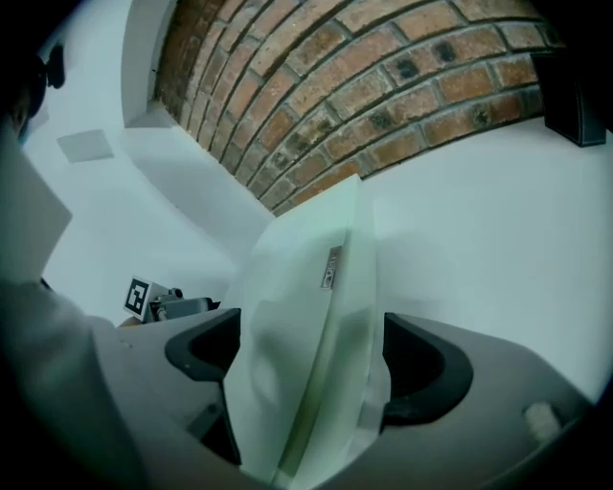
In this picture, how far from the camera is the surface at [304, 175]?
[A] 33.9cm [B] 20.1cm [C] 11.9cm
[A]
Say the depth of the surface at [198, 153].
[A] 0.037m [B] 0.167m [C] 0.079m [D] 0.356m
[D]
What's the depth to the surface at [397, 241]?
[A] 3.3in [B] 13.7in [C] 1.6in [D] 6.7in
[D]
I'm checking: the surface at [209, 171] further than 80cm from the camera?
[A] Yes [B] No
[B]
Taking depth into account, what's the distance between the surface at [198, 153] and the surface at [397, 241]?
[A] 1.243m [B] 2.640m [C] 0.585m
[C]
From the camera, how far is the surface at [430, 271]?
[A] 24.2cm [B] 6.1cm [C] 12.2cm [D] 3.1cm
[C]
